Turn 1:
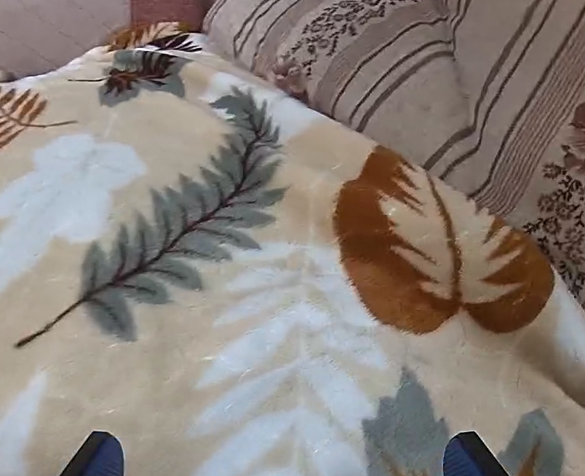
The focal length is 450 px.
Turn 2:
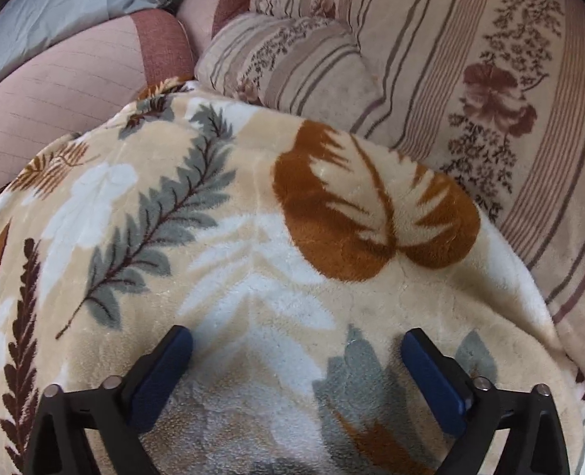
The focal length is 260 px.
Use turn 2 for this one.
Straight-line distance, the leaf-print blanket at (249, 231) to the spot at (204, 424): 0.106 m.
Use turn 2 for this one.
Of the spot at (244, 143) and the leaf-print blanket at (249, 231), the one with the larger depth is the spot at (244, 143).
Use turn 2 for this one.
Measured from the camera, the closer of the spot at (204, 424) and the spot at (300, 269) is the spot at (204, 424).
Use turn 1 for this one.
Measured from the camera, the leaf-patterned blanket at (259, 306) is 0.206 m away.
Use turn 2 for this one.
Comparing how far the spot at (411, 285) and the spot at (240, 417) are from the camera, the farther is the spot at (411, 285).
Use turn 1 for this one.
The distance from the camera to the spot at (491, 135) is 0.265 m.
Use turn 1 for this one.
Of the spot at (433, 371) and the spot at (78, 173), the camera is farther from the spot at (78, 173).
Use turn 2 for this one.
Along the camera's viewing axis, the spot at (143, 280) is 0.125 m out.
